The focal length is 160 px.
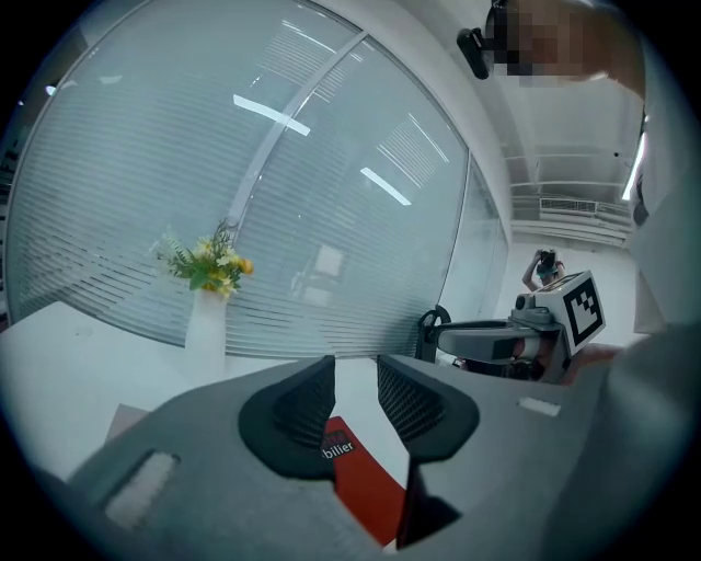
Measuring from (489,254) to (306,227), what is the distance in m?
1.814

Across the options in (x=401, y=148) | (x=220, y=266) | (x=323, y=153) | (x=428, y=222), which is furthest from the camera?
(x=428, y=222)

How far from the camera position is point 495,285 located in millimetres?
1784

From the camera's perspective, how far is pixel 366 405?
403 millimetres

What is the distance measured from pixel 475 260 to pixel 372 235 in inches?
45.06

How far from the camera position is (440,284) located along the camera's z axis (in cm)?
93.9

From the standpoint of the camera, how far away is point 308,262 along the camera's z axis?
50.7 centimetres

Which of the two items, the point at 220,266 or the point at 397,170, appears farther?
the point at 397,170

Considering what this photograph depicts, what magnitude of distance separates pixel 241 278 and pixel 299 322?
0.754 feet

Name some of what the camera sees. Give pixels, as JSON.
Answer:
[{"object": "red cover", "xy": [362, 483]}]

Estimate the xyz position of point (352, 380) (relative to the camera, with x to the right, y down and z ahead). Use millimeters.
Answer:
(3, 351, 509)

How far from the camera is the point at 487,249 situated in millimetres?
1363

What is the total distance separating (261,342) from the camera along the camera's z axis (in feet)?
1.534

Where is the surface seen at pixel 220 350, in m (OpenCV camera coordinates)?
(-0.273, 0.151, 0.276)

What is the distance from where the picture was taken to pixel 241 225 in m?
0.382

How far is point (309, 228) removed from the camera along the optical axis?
0.487 meters

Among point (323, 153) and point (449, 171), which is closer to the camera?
point (323, 153)

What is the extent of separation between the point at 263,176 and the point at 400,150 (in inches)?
22.83
